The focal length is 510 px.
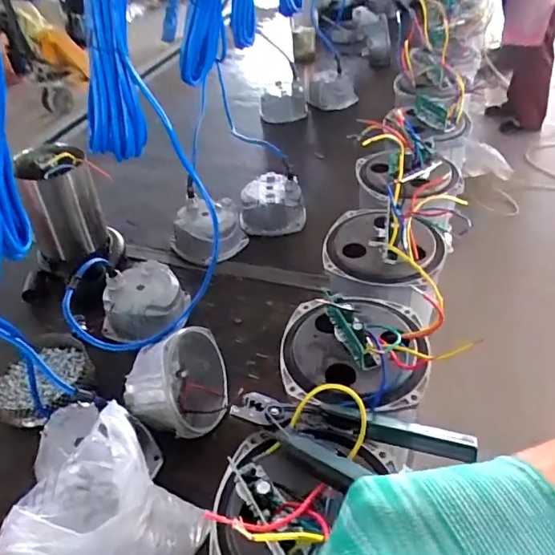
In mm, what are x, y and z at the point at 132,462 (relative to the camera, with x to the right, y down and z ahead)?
(-131, 168, 460)

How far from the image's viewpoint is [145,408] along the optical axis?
0.606 m

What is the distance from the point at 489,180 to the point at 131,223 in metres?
1.928

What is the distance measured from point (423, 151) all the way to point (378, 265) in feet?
0.724

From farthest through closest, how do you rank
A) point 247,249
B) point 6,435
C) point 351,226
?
point 247,249 → point 6,435 → point 351,226

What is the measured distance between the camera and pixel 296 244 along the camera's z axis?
1019 millimetres

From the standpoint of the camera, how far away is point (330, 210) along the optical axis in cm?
107.5

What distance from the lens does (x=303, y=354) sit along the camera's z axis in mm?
459

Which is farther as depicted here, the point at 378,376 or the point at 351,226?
the point at 351,226

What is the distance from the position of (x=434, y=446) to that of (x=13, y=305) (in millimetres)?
768

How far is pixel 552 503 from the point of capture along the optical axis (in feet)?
0.732

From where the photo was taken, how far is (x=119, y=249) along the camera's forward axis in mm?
986

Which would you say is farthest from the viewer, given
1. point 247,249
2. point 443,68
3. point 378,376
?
point 247,249

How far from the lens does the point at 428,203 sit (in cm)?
56.2

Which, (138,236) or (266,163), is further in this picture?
(266,163)

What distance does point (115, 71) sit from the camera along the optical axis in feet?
1.987

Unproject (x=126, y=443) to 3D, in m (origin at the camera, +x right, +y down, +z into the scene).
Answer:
(-0.141, 0.155, 0.473)

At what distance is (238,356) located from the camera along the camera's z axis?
772 millimetres

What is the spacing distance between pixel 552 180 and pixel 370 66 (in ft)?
4.005

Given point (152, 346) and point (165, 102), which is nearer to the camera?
point (152, 346)

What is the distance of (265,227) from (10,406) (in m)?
0.534

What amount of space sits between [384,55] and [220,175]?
3.085 feet

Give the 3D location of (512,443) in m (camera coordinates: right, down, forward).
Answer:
(1.103, 0.780, 2.374)
